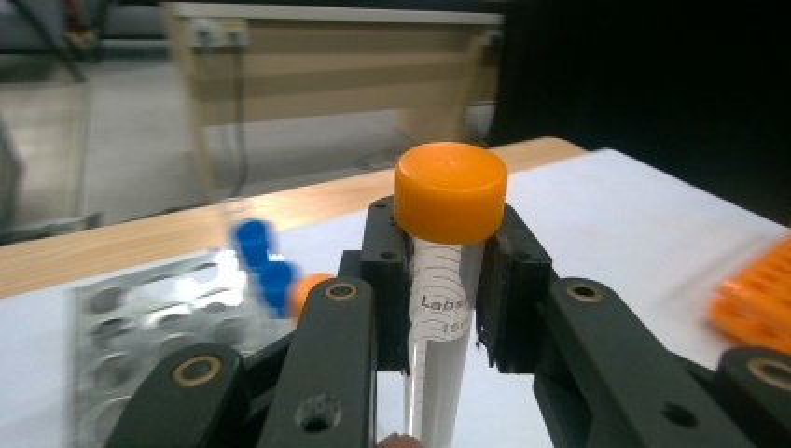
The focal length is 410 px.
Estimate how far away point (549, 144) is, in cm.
68.3
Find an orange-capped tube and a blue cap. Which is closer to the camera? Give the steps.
Orange-capped tube: at (452, 174), depth ~ 8.7 cm
Blue cap: at (275, 273), depth ~ 15.7 cm
Compare the depths: 8.7 < 15.7
Closer to the camera: orange-capped tube
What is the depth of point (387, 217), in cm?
10.3
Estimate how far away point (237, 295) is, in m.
0.21
